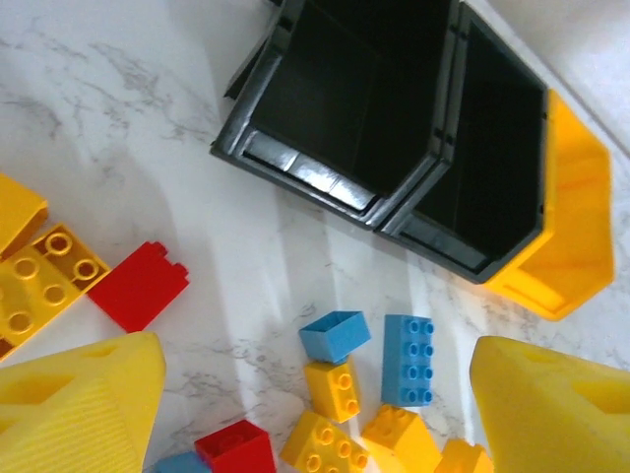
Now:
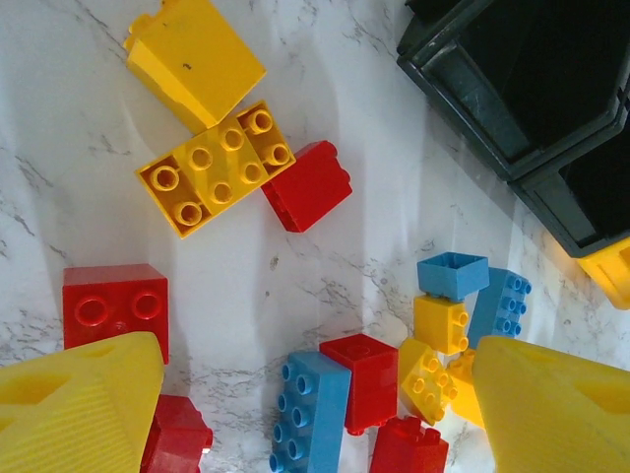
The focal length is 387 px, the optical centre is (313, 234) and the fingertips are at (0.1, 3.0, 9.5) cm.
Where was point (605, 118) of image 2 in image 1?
[432, 157]
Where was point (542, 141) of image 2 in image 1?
[385, 188]
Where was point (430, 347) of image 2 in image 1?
[323, 417]
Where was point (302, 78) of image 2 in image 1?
[122, 187]
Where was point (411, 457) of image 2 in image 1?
out of view
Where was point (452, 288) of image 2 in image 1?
[328, 351]
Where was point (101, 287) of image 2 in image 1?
out of view
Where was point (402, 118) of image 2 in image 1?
[245, 197]
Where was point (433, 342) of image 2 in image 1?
[326, 410]
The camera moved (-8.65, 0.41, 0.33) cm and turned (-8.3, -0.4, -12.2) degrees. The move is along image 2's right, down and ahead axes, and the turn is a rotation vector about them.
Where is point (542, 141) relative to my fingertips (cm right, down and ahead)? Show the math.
Match in image 1: (385, 188)
Lens distortion: small
Without the rotation = (385, 188) rotated by (8.3, 0.4, 12.2) degrees = (404, 147)
Parallax in x = 404 - 542 = -138 px
Pixels from centre = 404 - 313 = 91 px
Depth = (focal length * move right - pixels from centre * move ahead) / parallax = (387 * (-8.65) - 91 * 0.33) / (-138) = (-3347.55 - 30.03) / (-138) = -3377.58 / (-138) = 24.5 cm
Right of the camera ≈ 14.7 cm
Down from the camera ≈ -6.0 cm
Offset = (right, down, depth) - fingertips = (14.7, -6.0, 24.5) - (0.1, 3.0, 9.5) = (14.6, -9.0, 15.0) cm
If I closed now, would that point be between the fingertips? no
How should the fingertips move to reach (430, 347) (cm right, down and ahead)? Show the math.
Match in image 1: (323, 417)
Lens distortion: small
Without the rotation = (323, 417) rotated by (8.3, 0.4, 12.2) degrees = (294, 351)
Parallax in x = 294 - 430 = -136 px
Pixels from centre = 294 - 313 = -19 px
Depth = (focal length * move right - pixels from centre * move ahead) / parallax = (387 * (-8.65) - (-19) * 0.33) / (-136) = (-3347.55 - (-6.27)) / (-136) = -3341.28 / (-136) = 24.6 cm
Right of the camera = (x - centre x) * depth / focal length = (430 - 313) * 24.6 / 387 = 7.4 cm
Down from the camera = (y - centre y) * depth / focal length = (347 - 234) * 24.6 / 387 = 7.2 cm
Offset = (right, down, depth) - fingertips = (7.4, 7.2, 24.6) - (0.1, 3.0, 9.5) = (7.3, 4.2, 15.1) cm
If I closed now, would that point be between the fingertips? no
